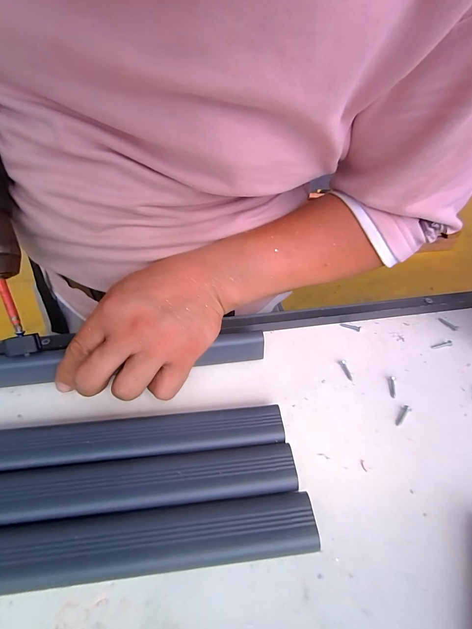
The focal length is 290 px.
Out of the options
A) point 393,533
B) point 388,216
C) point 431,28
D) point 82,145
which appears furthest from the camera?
point 388,216

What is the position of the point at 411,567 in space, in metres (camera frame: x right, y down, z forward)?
(0.096, 0.139, 0.158)

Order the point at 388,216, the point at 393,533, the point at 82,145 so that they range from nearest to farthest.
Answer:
the point at 393,533 < the point at 82,145 < the point at 388,216

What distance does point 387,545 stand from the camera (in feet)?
0.546

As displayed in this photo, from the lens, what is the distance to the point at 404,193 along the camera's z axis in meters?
0.216

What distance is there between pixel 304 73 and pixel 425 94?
7.7 centimetres

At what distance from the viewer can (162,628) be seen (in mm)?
141

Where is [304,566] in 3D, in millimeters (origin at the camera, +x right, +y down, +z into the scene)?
(38, 139, 159)

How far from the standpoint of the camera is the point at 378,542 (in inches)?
6.58

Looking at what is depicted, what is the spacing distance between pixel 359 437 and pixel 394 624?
0.095 m

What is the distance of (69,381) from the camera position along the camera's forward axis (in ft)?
0.716

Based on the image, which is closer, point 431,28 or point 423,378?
point 431,28

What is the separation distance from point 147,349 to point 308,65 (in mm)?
183

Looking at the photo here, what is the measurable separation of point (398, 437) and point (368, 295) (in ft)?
5.773

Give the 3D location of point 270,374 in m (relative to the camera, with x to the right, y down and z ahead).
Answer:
(0.030, 0.052, 0.251)

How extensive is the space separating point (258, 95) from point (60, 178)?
0.153m

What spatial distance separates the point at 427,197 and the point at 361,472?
0.203 m

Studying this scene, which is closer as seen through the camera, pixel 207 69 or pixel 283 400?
pixel 207 69

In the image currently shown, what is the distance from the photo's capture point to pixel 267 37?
13.2 centimetres

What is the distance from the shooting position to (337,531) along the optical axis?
0.562 feet

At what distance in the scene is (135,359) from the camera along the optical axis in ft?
0.644

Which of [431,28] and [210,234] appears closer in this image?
[431,28]

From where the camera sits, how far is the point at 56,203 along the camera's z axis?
0.223 metres
